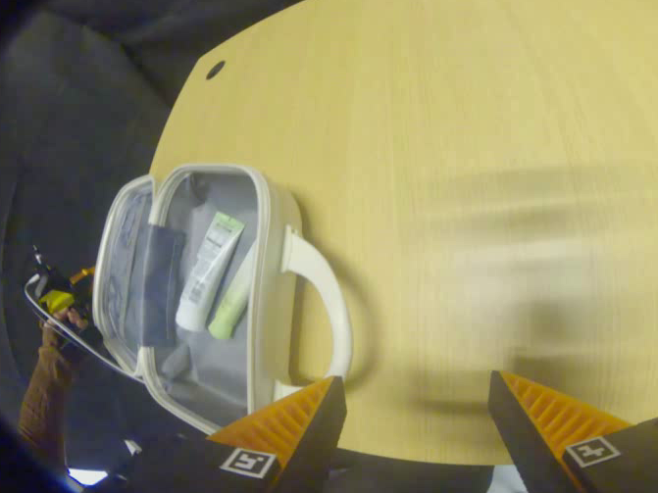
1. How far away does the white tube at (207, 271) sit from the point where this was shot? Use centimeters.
33.6 cm
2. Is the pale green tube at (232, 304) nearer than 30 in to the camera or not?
Yes
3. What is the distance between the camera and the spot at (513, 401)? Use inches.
4.0 in
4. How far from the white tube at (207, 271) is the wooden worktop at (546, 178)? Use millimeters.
332 mm
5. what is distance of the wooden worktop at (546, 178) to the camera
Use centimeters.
18.4 cm
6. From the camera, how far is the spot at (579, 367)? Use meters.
0.147 m
